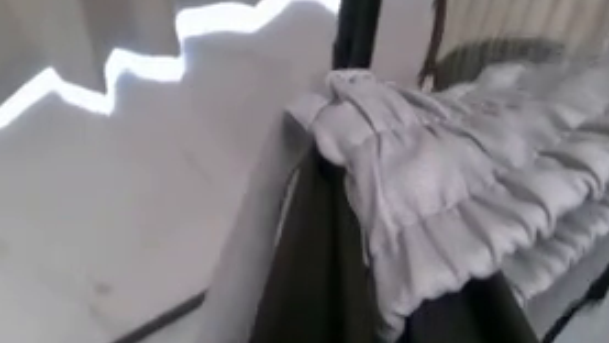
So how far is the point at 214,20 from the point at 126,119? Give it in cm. Roughly 31.8cm.
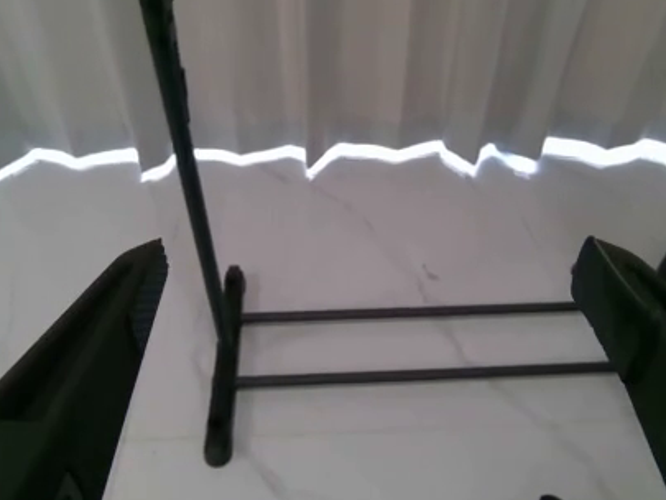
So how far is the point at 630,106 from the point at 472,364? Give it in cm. Roughly 92.1cm.
